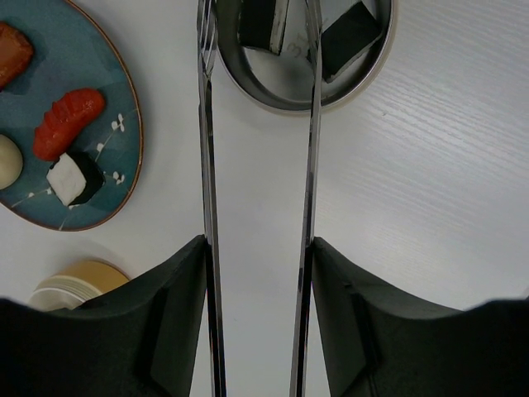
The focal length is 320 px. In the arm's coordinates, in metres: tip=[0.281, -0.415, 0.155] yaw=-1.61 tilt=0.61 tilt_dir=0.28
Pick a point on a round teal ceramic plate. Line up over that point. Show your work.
Round teal ceramic plate: at (83, 58)
Spot straight below the gripper: (298, 179)
Error right in the image ≈ -0.187 m
Error up in the image ≈ 0.100 m
Image right, in the arm's axes = (cos(yaw), sin(yaw)) = (cos(-1.61), sin(-1.61)) = (-0.039, -0.999)
Image up, in the arm's axes = (-sin(yaw), cos(yaw)) = (0.999, -0.039)
Move = error right × image right + error up × image up = -0.187 × (-0.039, -0.999) + 0.100 × (0.999, -0.039) = (0.107, 0.183) m
Goal = tip + move = (0.281, -0.415) + (0.107, 0.183) = (0.388, -0.232) m
Distance to move = √(0.107² + 0.183²) = 0.212 m
Lined up before the move (within 0.02 m)? 0.212 ≥ 0.02, so no
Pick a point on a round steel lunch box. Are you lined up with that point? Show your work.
Round steel lunch box: at (281, 91)
Spot straight below the gripper: (298, 179)
Error right in the image ≈ -0.015 m
Error up in the image ≈ 0.072 m
Image right, in the arm's axes = (cos(yaw), sin(yaw)) = (cos(-1.61), sin(-1.61)) = (-0.039, -0.999)
Image up, in the arm's axes = (-sin(yaw), cos(yaw)) = (0.999, -0.039)
Move = error right × image right + error up × image up = -0.015 × (-0.039, -0.999) + 0.072 × (0.999, -0.039) = (0.073, 0.012) m
Goal = tip + move = (0.281, -0.415) + (0.073, 0.012) = (0.354, -0.403) m
Distance to move = √(0.073² + 0.012²) = 0.074 m
Lined up (within 0.02 m)? 0.074 ≥ 0.02, so no
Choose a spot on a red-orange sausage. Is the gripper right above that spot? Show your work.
Red-orange sausage: at (68, 120)
Spot straight below the gripper: (298, 179)
Error right in the image ≈ -0.196 m
Error up in the image ≈ 0.048 m
Image right, in the arm's axes = (cos(yaw), sin(yaw)) = (cos(-1.61), sin(-1.61)) = (-0.039, -0.999)
Image up, in the arm's axes = (-sin(yaw), cos(yaw)) = (0.999, -0.039)
Move = error right × image right + error up × image up = -0.196 × (-0.039, -0.999) + 0.048 × (0.999, -0.039) = (0.056, 0.194) m
Goal = tip + move = (0.281, -0.415) + (0.056, 0.194) = (0.337, -0.221) m
Distance to move = √(0.056² + 0.194²) = 0.202 m
Lined up (within 0.02 m)? 0.202 ≥ 0.02, so no
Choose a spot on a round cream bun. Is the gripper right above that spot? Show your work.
Round cream bun: at (7, 161)
Spot straight below the gripper: (298, 179)
Error right in the image ≈ -0.276 m
Error up in the image ≈ 0.008 m
Image right, in the arm's axes = (cos(yaw), sin(yaw)) = (cos(-1.61), sin(-1.61)) = (-0.039, -0.999)
Image up, in the arm's axes = (-sin(yaw), cos(yaw)) = (0.999, -0.039)
Move = error right × image right + error up × image up = -0.276 × (-0.039, -0.999) + 0.008 × (0.999, -0.039) = (0.019, 0.275) m
Goal = tip + move = (0.281, -0.415) + (0.019, 0.275) = (0.300, -0.140) m
Distance to move = √(0.019² + 0.275²) = 0.276 m
Lined up (within 0.02 m)? 0.276 ≥ 0.02, so no
